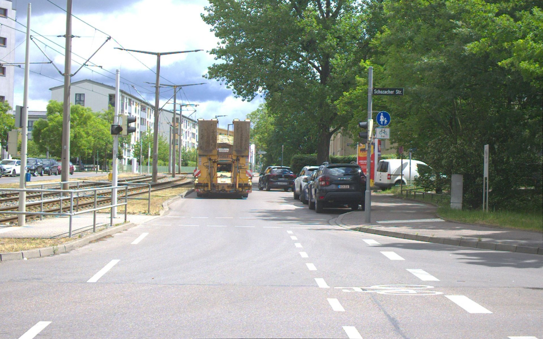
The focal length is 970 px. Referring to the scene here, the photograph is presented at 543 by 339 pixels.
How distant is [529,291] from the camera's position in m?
12.5

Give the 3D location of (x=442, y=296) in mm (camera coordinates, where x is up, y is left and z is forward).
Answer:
(-1566, -2091, 11717)

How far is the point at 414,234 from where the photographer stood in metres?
21.2

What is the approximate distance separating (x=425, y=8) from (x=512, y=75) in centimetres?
683

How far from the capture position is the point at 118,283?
12267 mm

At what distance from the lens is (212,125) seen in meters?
42.1

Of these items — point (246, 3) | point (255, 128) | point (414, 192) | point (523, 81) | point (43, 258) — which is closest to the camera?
point (43, 258)

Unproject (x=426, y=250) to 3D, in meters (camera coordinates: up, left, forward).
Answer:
(-1.58, -2.97, 18.33)

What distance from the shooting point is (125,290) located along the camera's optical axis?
11760 mm

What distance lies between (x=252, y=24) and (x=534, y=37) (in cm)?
4019

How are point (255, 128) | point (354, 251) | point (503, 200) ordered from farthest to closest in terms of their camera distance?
point (255, 128), point (503, 200), point (354, 251)

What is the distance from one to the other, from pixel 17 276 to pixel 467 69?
54.5ft

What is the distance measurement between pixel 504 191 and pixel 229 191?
635 inches

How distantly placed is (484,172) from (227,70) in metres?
37.6

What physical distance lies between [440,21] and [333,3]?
4039 centimetres

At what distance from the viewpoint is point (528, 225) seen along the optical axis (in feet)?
76.0

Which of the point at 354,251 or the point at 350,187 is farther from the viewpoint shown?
the point at 350,187

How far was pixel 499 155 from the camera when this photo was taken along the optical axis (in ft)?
87.9

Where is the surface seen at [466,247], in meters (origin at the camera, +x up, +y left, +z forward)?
(-1.61, -3.89, 19.15)

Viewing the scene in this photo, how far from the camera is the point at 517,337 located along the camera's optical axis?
892cm

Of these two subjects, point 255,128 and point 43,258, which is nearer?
point 43,258

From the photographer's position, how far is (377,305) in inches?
430

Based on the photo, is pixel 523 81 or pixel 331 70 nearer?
pixel 523 81
